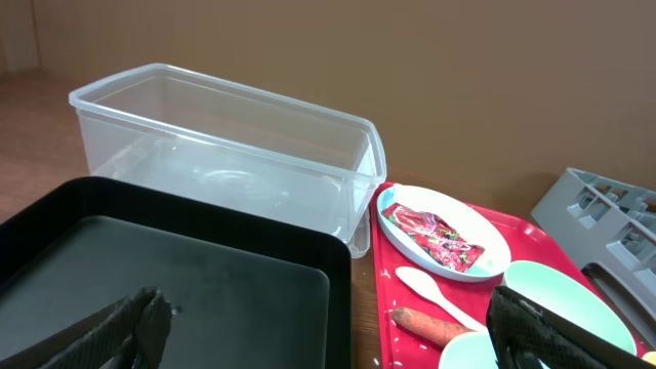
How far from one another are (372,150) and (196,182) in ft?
0.68

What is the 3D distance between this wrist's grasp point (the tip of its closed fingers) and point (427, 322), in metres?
0.24

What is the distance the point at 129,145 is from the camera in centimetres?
31.9

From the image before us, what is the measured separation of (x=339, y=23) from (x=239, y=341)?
47.0cm

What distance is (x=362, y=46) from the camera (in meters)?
0.54

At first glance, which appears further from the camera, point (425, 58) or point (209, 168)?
point (425, 58)

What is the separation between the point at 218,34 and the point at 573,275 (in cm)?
64.1

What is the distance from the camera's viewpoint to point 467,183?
0.64m

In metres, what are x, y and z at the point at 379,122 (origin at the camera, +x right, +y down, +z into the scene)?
(0.091, -0.113, 0.597)

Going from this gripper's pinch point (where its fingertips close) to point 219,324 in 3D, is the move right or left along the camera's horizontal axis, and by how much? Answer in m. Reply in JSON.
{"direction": "left", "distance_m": 0.085}

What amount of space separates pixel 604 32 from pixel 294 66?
1.577 feet

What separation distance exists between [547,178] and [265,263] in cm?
56.3

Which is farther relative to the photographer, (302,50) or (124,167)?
(302,50)

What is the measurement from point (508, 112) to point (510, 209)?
17.4cm

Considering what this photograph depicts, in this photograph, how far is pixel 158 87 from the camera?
1.469ft

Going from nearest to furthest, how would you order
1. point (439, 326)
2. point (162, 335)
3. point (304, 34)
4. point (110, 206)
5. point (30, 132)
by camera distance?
point (162, 335)
point (439, 326)
point (110, 206)
point (30, 132)
point (304, 34)

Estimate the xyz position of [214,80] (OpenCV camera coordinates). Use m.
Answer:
(-0.156, -0.145, 0.455)

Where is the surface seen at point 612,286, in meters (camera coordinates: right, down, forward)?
(0.375, 0.133, 0.435)

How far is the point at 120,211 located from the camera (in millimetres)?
325

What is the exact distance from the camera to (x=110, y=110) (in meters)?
0.30

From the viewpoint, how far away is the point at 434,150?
0.61 m

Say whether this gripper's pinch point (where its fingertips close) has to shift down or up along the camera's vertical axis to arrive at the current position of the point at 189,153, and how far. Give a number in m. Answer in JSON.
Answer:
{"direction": "up", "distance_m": 0.065}

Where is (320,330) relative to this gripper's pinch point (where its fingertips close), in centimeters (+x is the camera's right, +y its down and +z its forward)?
(-0.6, 9.0, 18.8)

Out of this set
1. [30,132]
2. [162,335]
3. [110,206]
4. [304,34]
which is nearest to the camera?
[162,335]

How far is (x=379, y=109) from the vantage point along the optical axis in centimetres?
58.5

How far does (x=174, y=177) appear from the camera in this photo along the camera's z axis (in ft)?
1.12

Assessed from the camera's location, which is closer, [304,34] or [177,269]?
[177,269]
